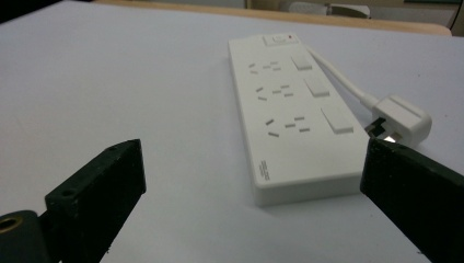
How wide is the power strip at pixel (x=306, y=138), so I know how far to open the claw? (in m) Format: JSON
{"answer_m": 0.085}

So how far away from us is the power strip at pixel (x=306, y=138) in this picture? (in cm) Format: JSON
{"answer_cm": 17.0}

